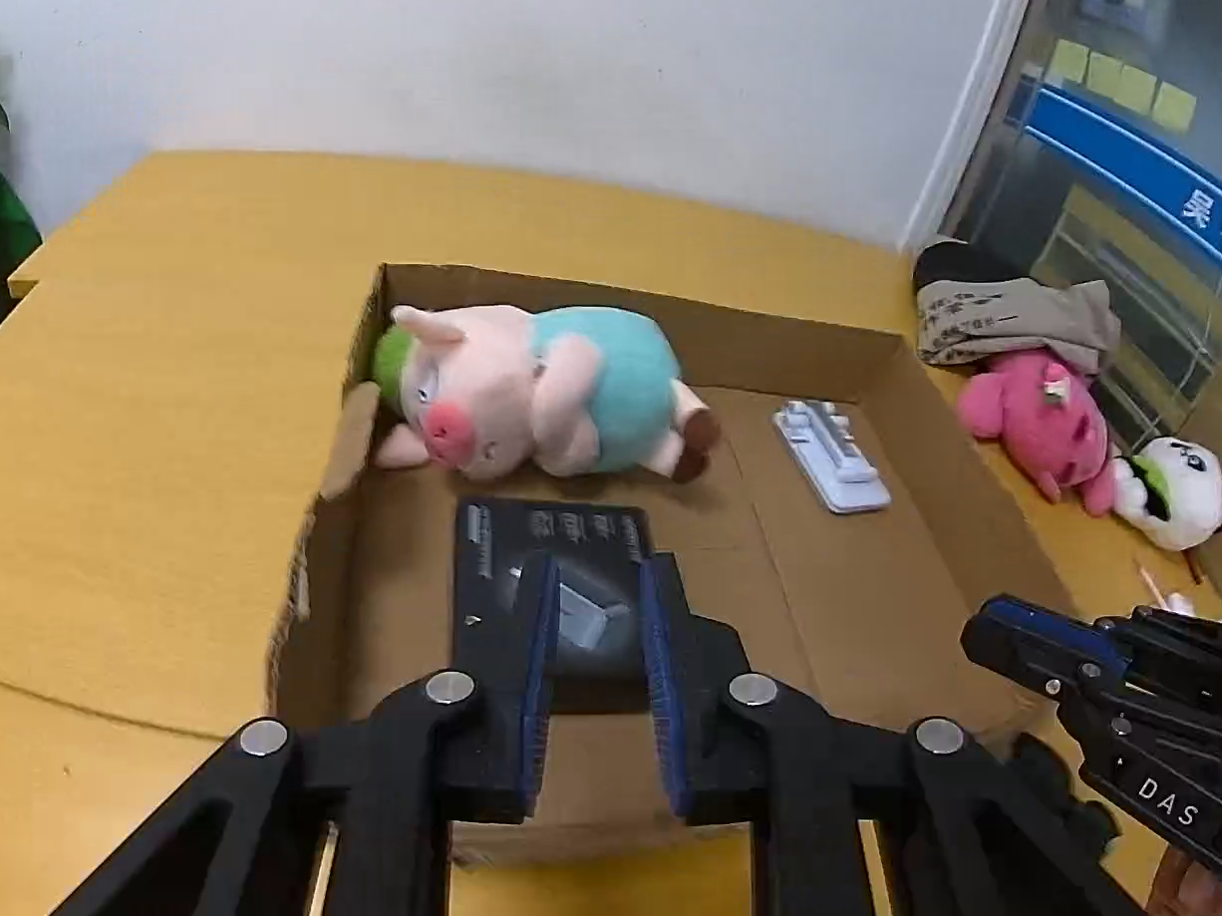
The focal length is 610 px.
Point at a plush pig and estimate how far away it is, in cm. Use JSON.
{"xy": [581, 390], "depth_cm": 33.7}
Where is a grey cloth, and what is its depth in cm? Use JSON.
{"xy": [963, 318], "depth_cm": 66.6}
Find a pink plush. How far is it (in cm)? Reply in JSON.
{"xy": [1030, 403], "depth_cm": 54.2}
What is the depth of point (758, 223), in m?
0.944
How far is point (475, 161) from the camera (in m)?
0.846
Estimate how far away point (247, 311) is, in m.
0.461
